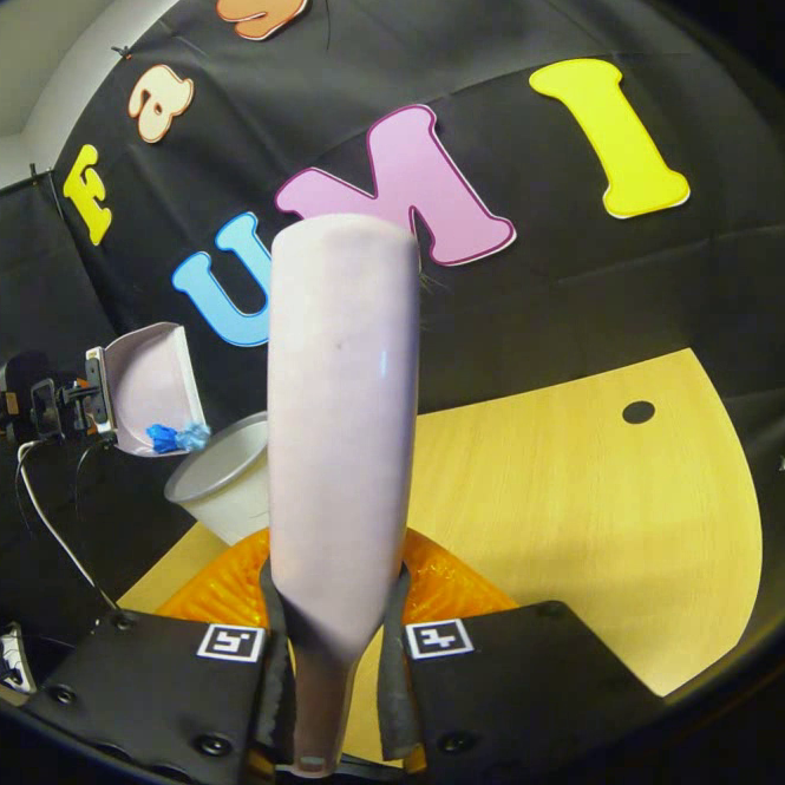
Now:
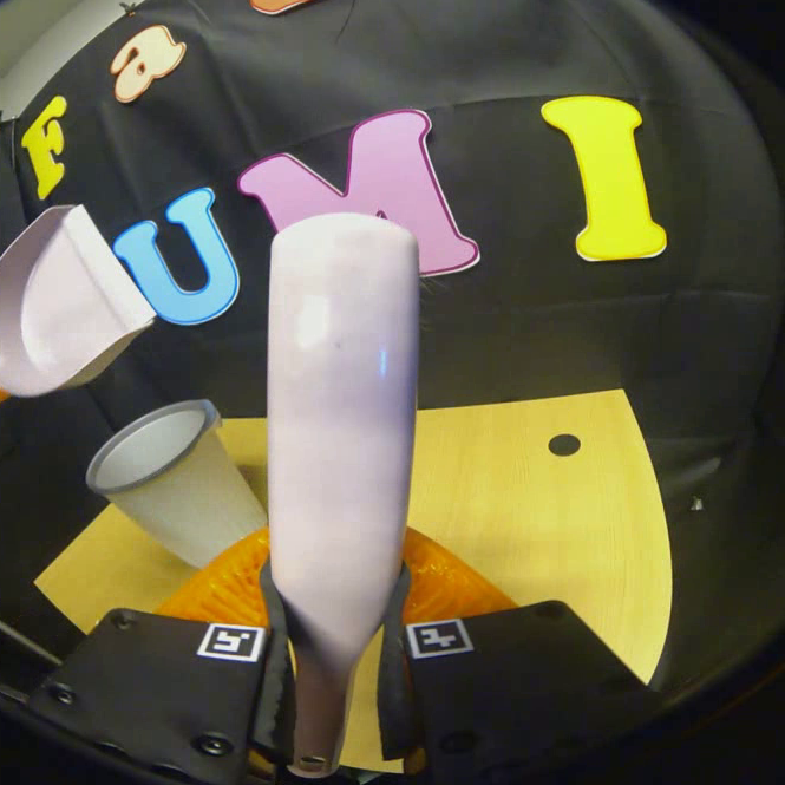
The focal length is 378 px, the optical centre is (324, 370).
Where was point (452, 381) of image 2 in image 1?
[520, 363]
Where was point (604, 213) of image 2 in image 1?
[621, 169]
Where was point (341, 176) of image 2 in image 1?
[368, 179]
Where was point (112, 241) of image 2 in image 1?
[170, 275]
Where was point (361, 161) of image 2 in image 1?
[383, 162]
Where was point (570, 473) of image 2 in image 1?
[648, 443]
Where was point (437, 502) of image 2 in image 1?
[514, 487]
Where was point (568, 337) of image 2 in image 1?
[621, 301]
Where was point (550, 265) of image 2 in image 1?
[585, 229]
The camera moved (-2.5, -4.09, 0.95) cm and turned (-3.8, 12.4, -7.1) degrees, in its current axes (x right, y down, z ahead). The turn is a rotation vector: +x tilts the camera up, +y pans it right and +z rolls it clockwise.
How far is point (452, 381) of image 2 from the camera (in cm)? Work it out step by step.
In image 1: (520, 363)
Lens distortion: too large to triangulate
Estimated depth ≈ 65.6 cm
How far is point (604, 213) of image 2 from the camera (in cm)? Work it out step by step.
In image 1: (621, 169)
Lens distortion: too large to triangulate
Estimated depth ≈ 38.9 cm
